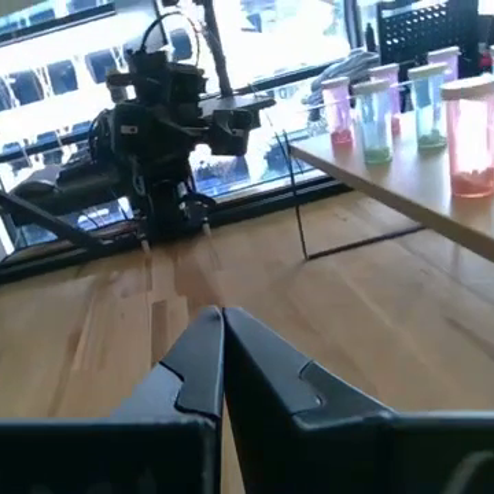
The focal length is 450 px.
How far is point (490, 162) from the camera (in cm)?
24.4
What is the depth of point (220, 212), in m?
0.784
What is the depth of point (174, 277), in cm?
61.4
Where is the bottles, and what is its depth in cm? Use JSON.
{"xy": [472, 131], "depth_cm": 23.7}
